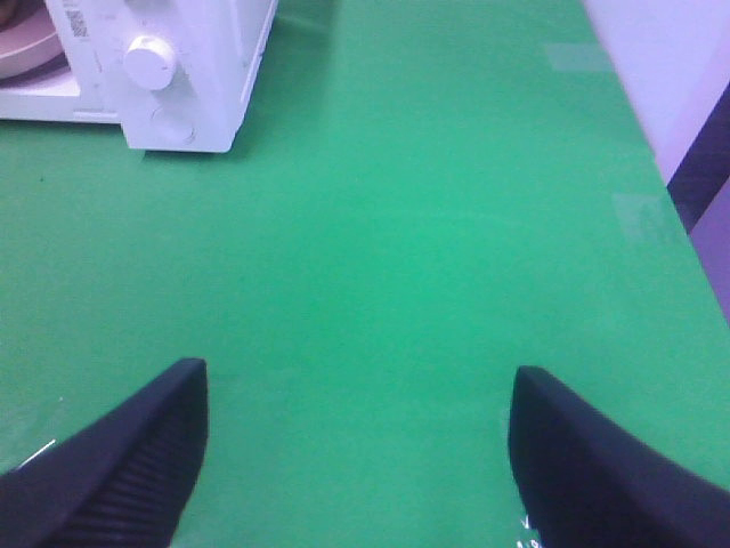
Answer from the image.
Looking at the surface at column 168, row 500 and the surface at column 229, row 335, what sits nearer the lens is the surface at column 168, row 500.
Looking at the surface at column 74, row 114 and the surface at column 440, row 78, what sits nearer the lens is the surface at column 74, row 114.
Looking at the surface at column 7, row 216 and the surface at column 76, row 529, what sits nearer the lens is the surface at column 76, row 529.
In the real scene, the surface at column 229, row 335 and the surface at column 76, row 529 are separated by 353 millimeters, point to point.
